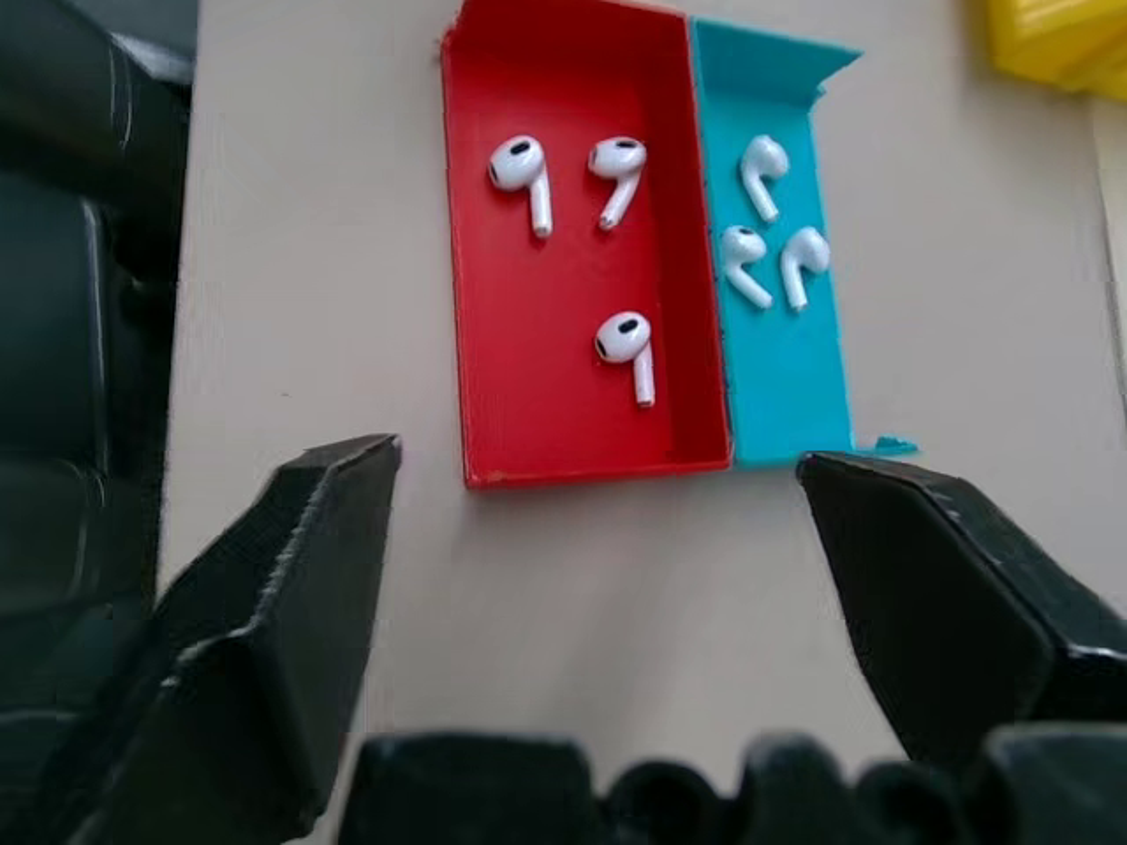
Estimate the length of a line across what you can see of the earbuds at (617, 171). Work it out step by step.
True size ≈ 2.8 cm
Endpoints: (617, 138), (617, 224)
Size in pixels = 224 - 138 = 86 px
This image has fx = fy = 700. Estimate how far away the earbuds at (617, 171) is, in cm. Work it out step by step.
Depth = focal length * true size / size in pixels = 700 * 2.8 / 86 = 22.8 cm
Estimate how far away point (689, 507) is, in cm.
23.2
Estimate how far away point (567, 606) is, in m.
0.213
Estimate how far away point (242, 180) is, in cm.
20.1
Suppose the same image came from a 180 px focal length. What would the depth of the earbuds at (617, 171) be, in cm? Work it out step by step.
Depth = focal length * true size / size in pixels = 180 * 2.8 / 86 = 5.9 cm
